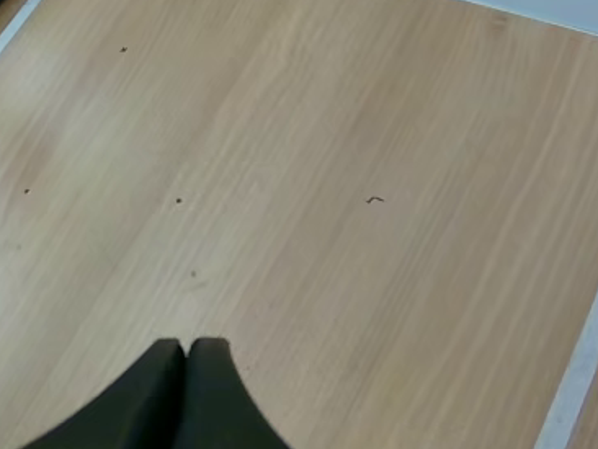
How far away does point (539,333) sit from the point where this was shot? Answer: 326 mm
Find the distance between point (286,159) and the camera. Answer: 387 mm
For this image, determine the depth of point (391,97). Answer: 389 mm
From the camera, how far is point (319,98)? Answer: 398 mm
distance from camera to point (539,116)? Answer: 366 mm
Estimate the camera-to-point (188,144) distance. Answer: 404 mm
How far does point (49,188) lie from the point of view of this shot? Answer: 411 mm
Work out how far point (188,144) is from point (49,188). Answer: 98 mm
